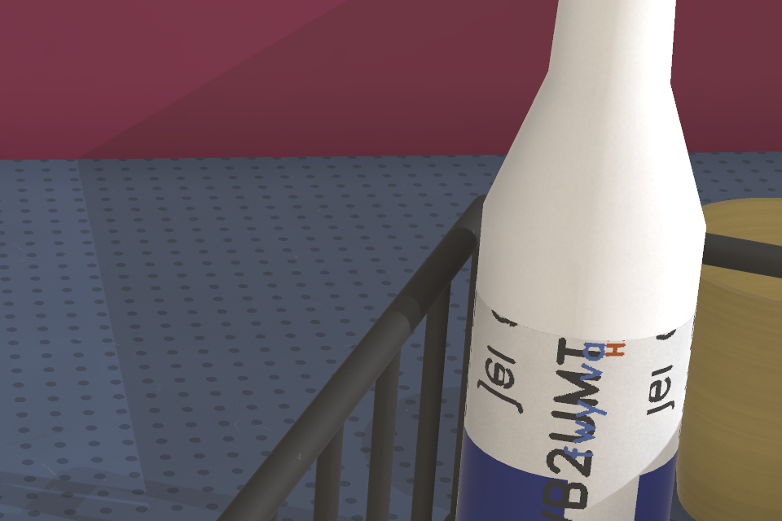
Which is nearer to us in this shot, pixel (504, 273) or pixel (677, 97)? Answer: pixel (504, 273)
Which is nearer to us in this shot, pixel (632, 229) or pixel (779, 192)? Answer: pixel (632, 229)
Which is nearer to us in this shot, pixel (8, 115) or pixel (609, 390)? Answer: pixel (609, 390)
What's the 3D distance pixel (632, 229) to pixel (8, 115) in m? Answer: 0.464
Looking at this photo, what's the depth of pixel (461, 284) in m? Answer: 0.929
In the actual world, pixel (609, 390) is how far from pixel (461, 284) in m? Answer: 0.308
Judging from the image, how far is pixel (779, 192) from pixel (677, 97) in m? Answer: 0.066
